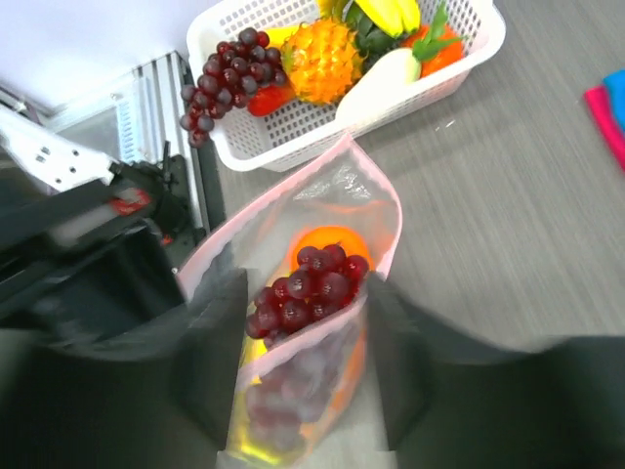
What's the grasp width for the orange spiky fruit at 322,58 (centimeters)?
9.2 centimeters

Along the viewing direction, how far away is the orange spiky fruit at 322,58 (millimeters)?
463 millimeters

